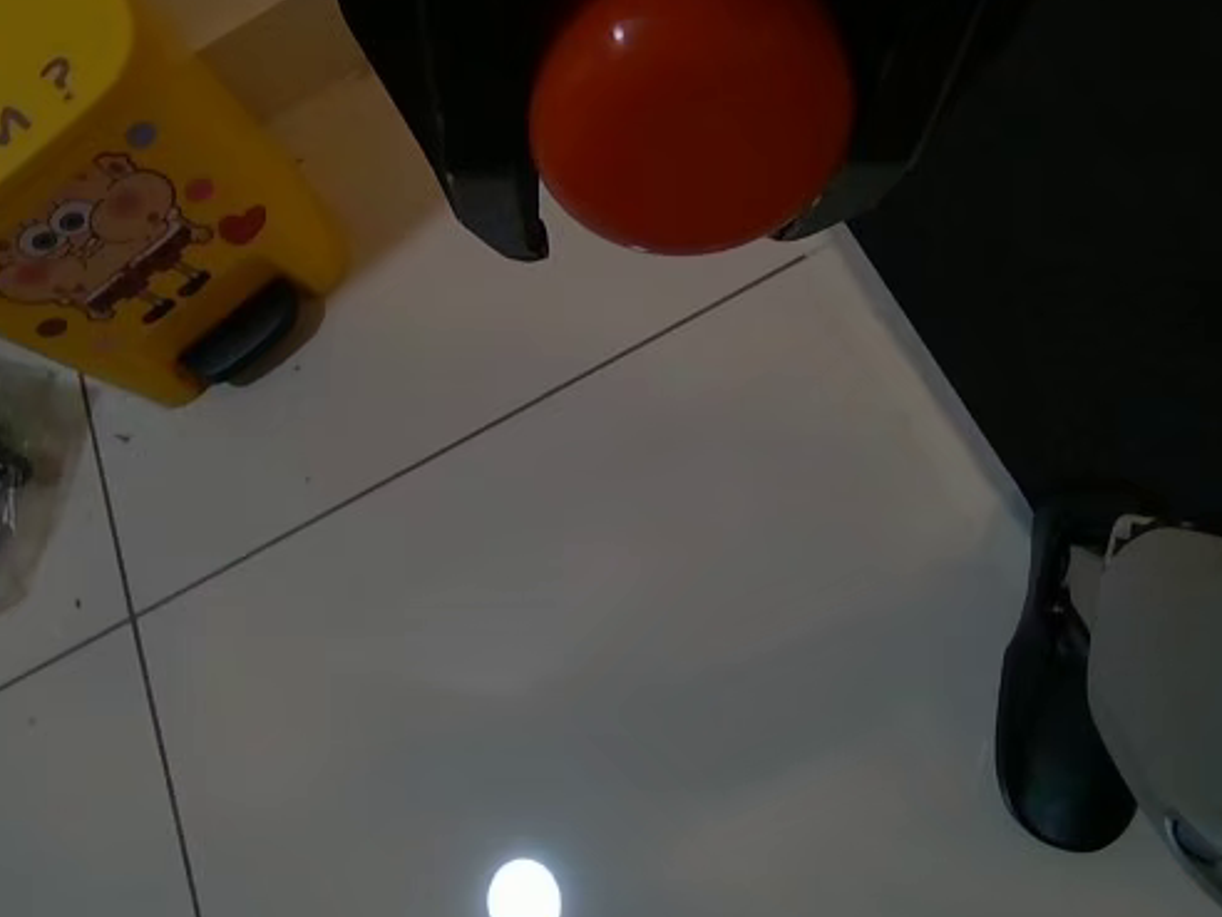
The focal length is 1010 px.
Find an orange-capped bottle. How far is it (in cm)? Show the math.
Pixel: (694, 78)
Opposite edges: (547, 7), (823, 7)
Apparent span = 823 - 547 = 276 px
Physical span ≈ 1.9 cm
Depth = focal length * physical span / apparent span = 1010 * 1.9 / 276 = 7.0 cm
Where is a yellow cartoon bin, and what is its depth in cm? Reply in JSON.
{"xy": [3, 152], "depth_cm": 41.7}
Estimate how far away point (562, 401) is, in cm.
63.8
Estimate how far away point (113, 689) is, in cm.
63.7
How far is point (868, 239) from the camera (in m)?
0.62
